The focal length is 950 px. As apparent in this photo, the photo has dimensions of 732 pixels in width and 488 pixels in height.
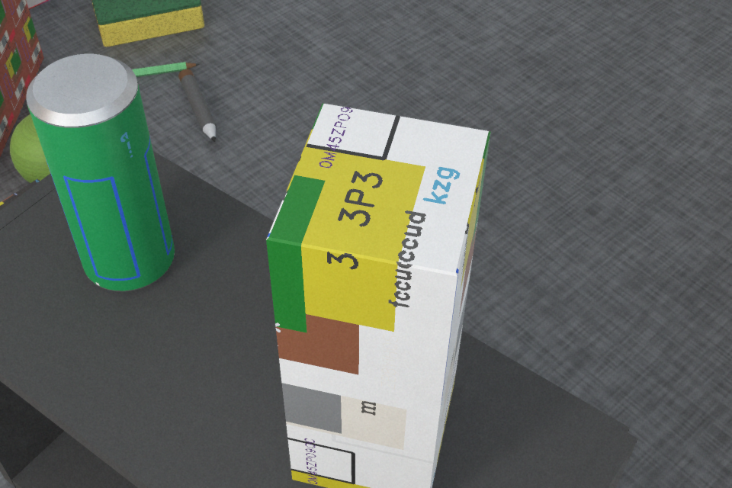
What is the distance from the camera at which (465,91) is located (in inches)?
40.06

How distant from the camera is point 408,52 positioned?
106.0 centimetres

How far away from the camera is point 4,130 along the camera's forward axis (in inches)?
37.45

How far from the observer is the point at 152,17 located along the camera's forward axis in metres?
1.052

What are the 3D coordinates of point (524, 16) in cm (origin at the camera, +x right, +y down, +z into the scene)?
(18.5, -26.4, 110.5)

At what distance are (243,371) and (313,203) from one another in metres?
0.193

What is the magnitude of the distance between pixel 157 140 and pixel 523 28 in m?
0.435

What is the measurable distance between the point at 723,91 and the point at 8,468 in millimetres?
793

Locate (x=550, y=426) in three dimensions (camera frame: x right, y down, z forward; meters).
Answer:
(0.095, 0.094, 0.491)

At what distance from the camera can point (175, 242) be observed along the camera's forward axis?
1.871ft

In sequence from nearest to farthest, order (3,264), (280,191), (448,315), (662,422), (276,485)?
(448,315)
(276,485)
(3,264)
(662,422)
(280,191)

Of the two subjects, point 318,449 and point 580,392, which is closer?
point 318,449

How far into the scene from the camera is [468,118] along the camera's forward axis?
989 millimetres

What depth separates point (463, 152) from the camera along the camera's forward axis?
36.1 cm

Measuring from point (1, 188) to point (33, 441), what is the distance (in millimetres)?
309

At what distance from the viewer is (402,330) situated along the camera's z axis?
1.159 ft

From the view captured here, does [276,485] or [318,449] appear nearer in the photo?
[318,449]
